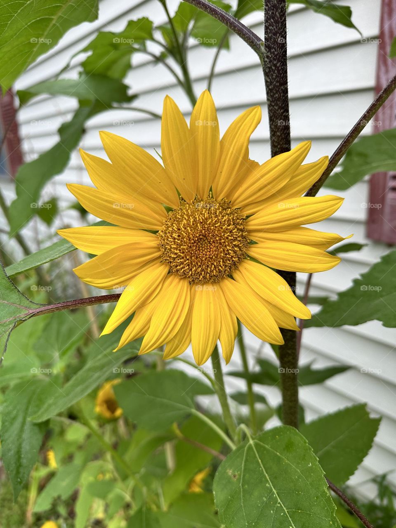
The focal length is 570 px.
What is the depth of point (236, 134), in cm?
24.7
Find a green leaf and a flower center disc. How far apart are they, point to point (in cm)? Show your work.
Green leaf: pixel (46, 168), depth ≈ 42.0 cm
Flower center disc: pixel (203, 239), depth ≈ 28.4 cm
Difference across the image ≈ 12.8 cm
Depth difference = 42.0 - 28.4 = 13.6 cm
Total distance = sqrt(difference across the image^2 + depth difference^2) = sqrt(12.8^2 + 13.6^2) = 18.7 cm
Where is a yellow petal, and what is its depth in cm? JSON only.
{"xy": [205, 141], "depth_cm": 25.1}
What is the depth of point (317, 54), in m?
0.553
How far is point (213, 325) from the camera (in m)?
0.258
